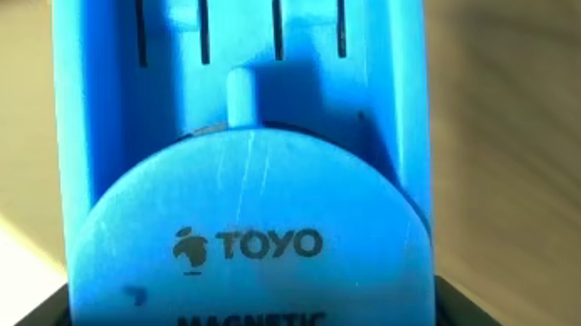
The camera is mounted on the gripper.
**What is the distance between the point at 141,214 and the point at 26,19, measured point to point in cm? Answer in a sentence.**
Measured point to point, the point at 141,214 and the point at 26,19 are 30.4 centimetres apart.

**Find the distance between the point at 141,214 and the camera. (Unit: cm) Answer in a sentence.**
From the lens, the point at 141,214 is about 7.2 centimetres away.

**Compute the depth of the point at 514,301 in camera coordinates. (Unit: cm) Answer in a sentence.**
The camera depth at the point at 514,301 is 31.2 centimetres.

**Is the point at 326,325 out past 4.3 centimetres from the camera? Reply YES or NO.**
YES

